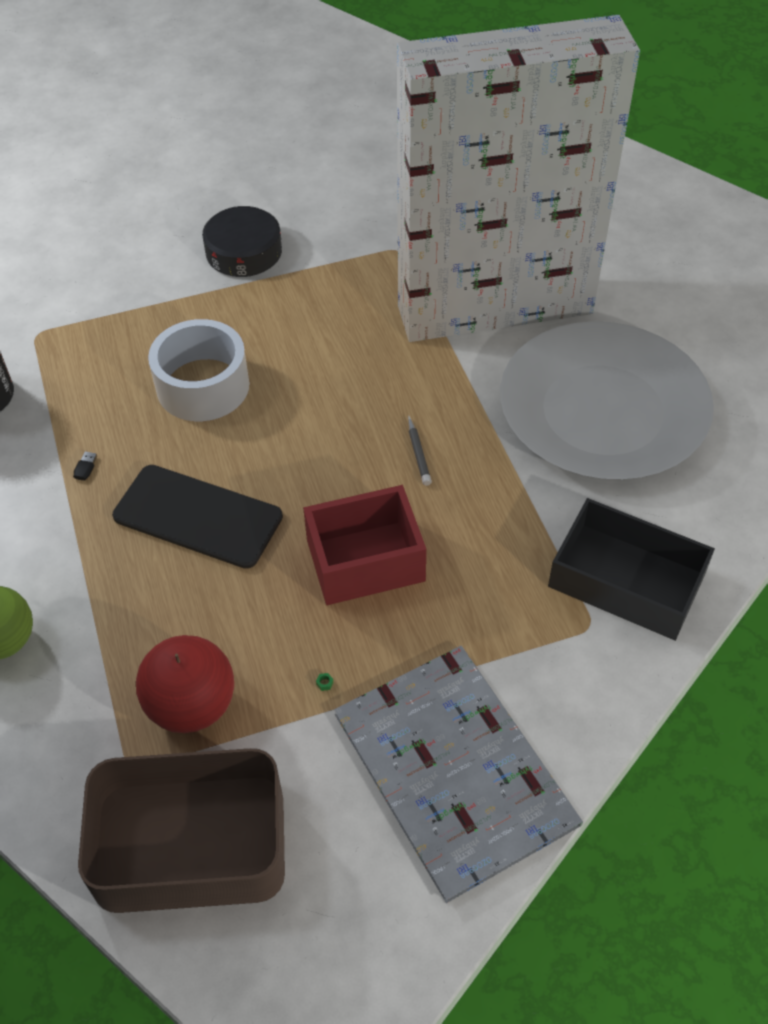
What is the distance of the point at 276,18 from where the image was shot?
5.199 ft

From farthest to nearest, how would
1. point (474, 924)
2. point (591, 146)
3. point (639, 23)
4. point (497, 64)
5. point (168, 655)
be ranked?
point (639, 23) > point (591, 146) > point (497, 64) > point (168, 655) > point (474, 924)

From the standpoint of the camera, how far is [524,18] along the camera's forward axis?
9.763 feet

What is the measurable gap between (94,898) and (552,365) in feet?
2.168

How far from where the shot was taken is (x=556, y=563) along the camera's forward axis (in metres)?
1.002

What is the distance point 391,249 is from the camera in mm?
1303

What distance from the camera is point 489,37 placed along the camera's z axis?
39.56 inches

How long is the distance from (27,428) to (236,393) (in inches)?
8.22

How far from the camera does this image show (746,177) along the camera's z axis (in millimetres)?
2586

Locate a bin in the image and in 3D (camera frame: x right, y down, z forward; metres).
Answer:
(183, 830), at (-0.155, 0.246, 0.903)

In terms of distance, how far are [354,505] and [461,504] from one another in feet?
0.369

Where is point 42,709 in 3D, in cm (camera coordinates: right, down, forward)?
(-28.3, 16.3, 96.9)

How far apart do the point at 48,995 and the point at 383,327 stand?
1017 mm

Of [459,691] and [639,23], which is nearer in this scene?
[459,691]

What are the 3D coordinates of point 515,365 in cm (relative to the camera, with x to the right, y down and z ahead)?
(13.1, -14.6, 116.7)

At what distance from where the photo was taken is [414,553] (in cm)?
99.9

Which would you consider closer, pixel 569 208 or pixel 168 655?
pixel 168 655

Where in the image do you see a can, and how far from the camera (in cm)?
(242, 241), 126.2 cm

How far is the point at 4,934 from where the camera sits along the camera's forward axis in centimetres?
162.3
